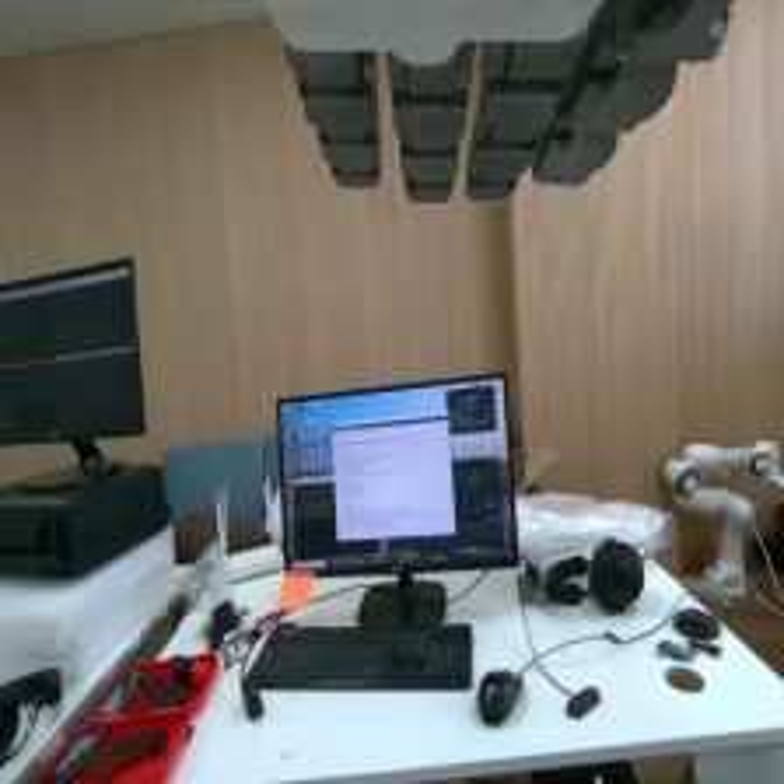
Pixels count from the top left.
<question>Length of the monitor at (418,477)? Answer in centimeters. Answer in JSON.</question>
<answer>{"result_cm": 52.8}</answer>
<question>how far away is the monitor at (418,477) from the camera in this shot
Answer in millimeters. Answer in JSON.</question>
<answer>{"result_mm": 1094}</answer>
